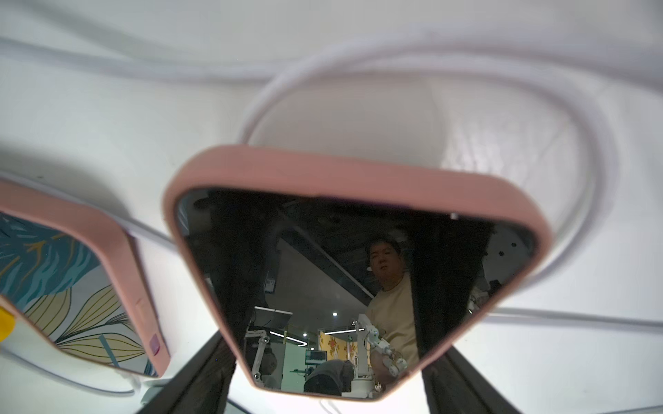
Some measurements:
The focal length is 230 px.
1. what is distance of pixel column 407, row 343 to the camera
roughly 0.081 m
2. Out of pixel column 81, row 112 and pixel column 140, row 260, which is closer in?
pixel column 81, row 112
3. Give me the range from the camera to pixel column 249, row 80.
roughly 0.062 m
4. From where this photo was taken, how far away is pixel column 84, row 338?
roughly 0.138 m
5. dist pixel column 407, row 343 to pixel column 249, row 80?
roughly 0.092 m
